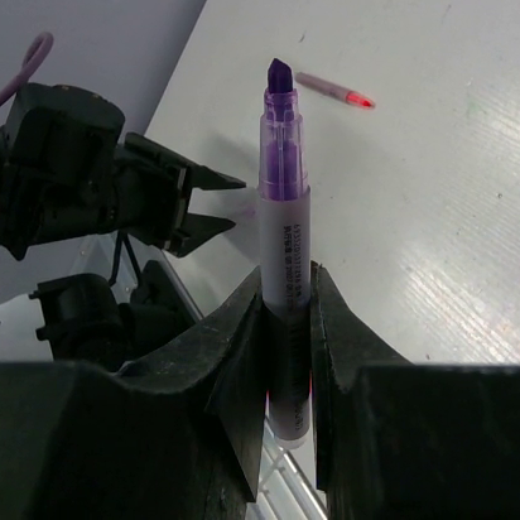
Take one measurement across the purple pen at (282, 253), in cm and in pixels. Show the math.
Real span ≈ 1.0 cm
Edges: (260, 253), (308, 253)
Span in pixels = 308 - 260 = 48 px
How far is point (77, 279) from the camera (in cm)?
49.0
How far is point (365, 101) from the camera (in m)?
0.436
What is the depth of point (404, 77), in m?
0.418
